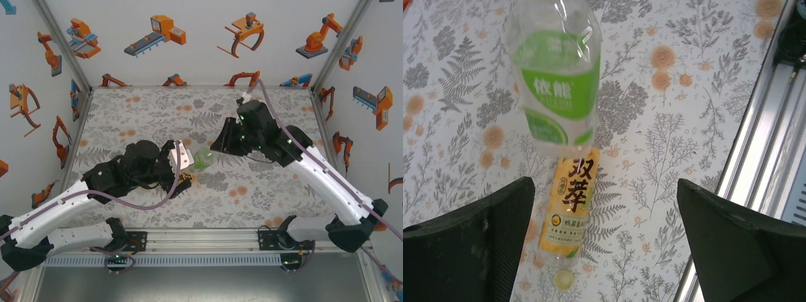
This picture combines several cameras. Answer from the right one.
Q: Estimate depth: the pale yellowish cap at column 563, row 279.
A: 38.4 centimetres.
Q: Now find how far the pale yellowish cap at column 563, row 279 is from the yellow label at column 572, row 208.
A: 13.2 centimetres.
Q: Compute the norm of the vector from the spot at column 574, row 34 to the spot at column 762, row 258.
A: 14.5 centimetres.
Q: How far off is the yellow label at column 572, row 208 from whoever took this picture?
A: 33.9 centimetres.
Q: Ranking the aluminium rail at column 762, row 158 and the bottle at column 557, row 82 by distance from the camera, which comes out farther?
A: The aluminium rail.
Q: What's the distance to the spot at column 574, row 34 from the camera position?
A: 15.1 centimetres.
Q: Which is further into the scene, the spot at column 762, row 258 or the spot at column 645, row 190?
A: The spot at column 645, row 190.
